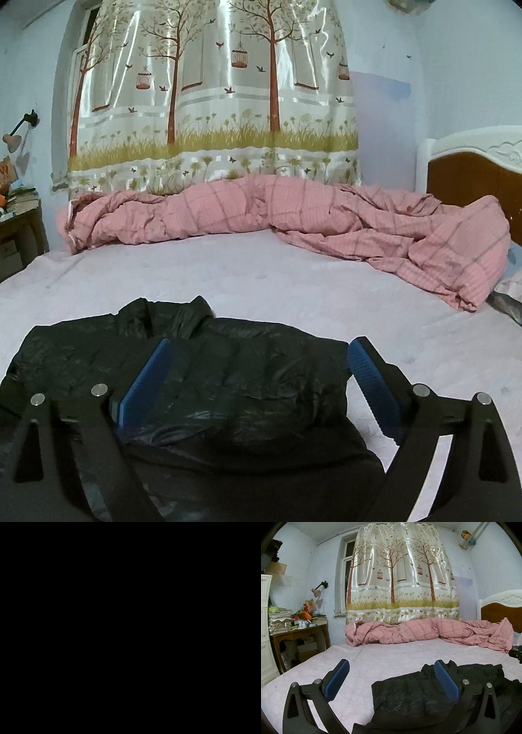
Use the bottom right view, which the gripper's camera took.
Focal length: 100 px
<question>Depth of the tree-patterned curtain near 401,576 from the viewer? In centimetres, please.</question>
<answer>111.0 centimetres</answer>
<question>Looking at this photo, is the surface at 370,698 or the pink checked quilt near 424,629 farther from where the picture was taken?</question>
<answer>The pink checked quilt near 424,629</answer>
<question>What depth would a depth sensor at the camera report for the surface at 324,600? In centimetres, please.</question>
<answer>130.8 centimetres</answer>
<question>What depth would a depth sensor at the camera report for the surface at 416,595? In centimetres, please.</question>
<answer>107.9 centimetres</answer>
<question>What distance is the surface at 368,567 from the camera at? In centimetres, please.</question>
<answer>109.7 centimetres</answer>
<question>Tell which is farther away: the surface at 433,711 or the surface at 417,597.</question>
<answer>The surface at 417,597</answer>
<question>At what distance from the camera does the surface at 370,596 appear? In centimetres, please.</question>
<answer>116.6 centimetres</answer>
